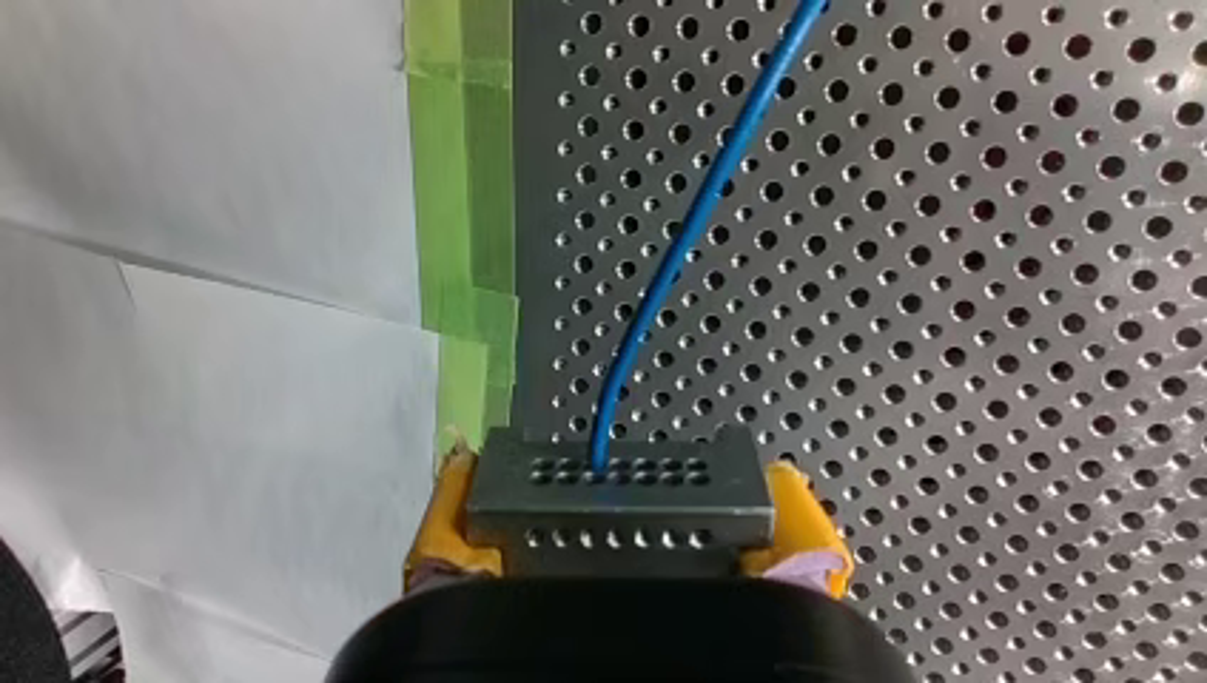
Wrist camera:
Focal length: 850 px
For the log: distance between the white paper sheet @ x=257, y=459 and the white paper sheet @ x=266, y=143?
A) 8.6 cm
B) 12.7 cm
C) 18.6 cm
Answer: C
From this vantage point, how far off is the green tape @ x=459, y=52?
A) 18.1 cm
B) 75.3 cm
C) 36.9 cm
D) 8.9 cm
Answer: C
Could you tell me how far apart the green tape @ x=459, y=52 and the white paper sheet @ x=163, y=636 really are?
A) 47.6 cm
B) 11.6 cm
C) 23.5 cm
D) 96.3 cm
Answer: A
